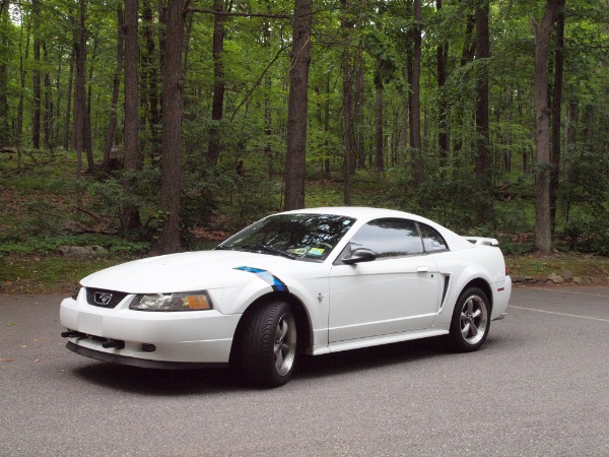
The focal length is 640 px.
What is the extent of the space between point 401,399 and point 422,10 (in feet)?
84.5

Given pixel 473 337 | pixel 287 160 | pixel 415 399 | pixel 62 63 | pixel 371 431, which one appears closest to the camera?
pixel 371 431

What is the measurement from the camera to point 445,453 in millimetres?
4031

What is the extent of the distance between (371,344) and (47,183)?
21848mm

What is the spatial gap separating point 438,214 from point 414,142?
13.2ft

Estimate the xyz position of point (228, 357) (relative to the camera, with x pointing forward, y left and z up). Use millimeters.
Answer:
(5309, 627, -1074)

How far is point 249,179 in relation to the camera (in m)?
17.0

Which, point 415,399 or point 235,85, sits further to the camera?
point 235,85

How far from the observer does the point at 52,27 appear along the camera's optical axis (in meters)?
21.1

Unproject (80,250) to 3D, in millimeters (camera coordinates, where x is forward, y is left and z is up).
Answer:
(14266, 4991, -487)

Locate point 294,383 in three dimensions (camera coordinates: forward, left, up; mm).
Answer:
(5762, 87, -1394)

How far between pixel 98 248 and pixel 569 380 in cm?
1123

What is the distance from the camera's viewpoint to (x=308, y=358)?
695 centimetres

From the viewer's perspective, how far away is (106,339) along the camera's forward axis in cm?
536

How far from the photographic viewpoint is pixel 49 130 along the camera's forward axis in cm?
4888

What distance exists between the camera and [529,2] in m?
19.3

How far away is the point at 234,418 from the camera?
4.60m

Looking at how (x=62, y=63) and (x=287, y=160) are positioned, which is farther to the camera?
(x=62, y=63)

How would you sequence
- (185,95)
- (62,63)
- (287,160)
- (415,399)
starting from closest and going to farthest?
1. (415,399)
2. (287,160)
3. (185,95)
4. (62,63)

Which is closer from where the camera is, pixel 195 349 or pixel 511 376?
pixel 195 349

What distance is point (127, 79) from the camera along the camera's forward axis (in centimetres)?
1545

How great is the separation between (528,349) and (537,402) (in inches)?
94.9

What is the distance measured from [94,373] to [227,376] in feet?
3.99
